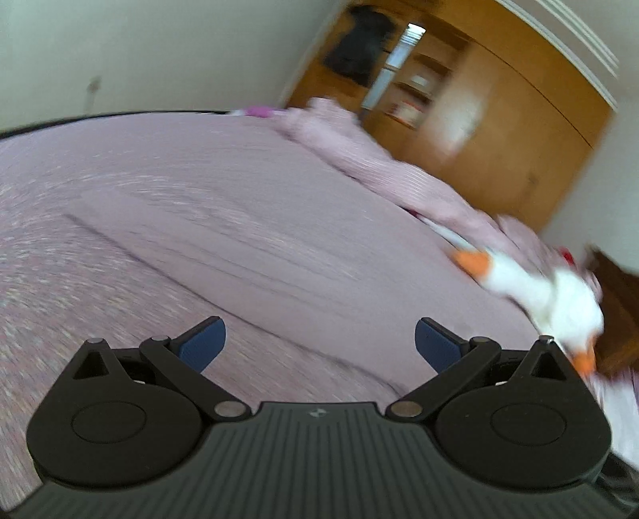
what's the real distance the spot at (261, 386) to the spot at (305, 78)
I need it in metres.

About 3.62 metres, straight-line.

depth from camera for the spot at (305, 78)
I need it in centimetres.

Approximately 313 centimetres.

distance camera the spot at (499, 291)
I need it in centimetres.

About 83 centimetres.

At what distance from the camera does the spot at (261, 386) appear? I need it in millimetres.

Roughly 228 millimetres from the viewpoint.

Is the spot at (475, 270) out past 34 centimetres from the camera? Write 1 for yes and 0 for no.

1

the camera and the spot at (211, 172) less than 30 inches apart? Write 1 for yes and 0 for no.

1

